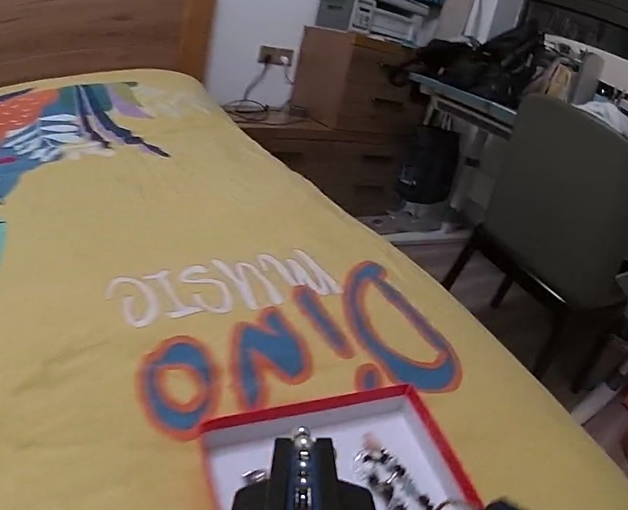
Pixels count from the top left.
Quick one: depth of the surface at <605, 42> in mm? Number only. Answer: 2780
Which one is less deep in the scene, the surface at <482, 290> or the surface at <579, 408>? Answer: surface at <579, 408>
The surface at <111, 348> and the surface at <495, 101>: which of them is farther from the lens? Answer: surface at <495, 101>
The surface at <263, 360> or the surface at <93, 251>: which one is farther away from the camera? Answer: surface at <93, 251>
Next, the distance between the surface at <111, 348> and the surface at <495, 101>. [mm] Number only. Answer: 1329
